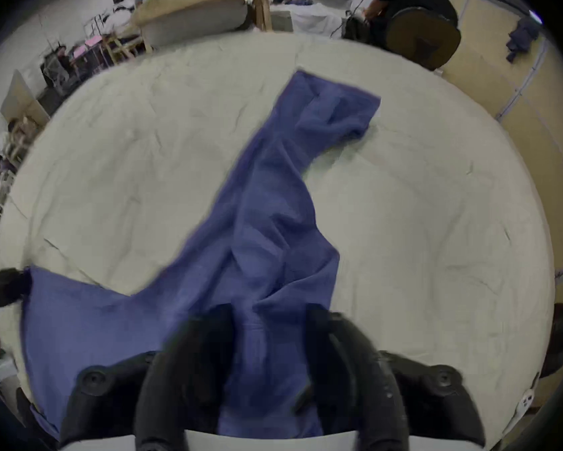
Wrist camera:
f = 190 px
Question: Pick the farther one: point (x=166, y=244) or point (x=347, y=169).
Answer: point (x=347, y=169)

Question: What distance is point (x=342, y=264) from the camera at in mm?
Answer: 126 millimeters

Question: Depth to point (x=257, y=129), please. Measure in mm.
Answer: 170 millimeters

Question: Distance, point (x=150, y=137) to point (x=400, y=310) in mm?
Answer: 297 millimeters

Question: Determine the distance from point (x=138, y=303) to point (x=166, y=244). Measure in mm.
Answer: 54 millimeters

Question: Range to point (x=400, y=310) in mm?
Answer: 114 millimeters

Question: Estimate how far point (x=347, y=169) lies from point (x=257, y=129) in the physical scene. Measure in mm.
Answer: 94 millimeters

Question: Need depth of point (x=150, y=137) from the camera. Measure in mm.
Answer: 171 millimeters

